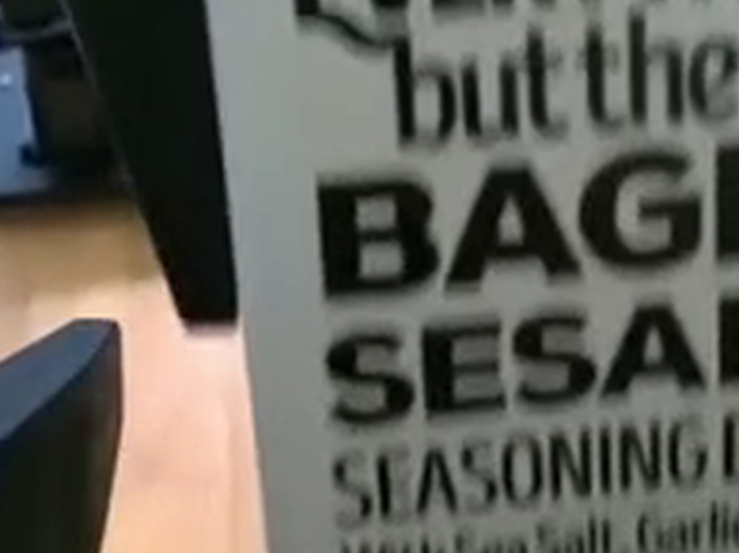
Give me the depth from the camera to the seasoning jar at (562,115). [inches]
2.6 inches.

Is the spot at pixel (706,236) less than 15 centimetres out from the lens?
Yes.

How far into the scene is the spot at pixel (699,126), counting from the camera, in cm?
6.7 centimetres.

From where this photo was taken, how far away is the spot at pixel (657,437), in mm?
74 millimetres.

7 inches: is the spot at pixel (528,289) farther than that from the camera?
No.

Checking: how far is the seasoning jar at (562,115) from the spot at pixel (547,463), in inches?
0.8 inches.

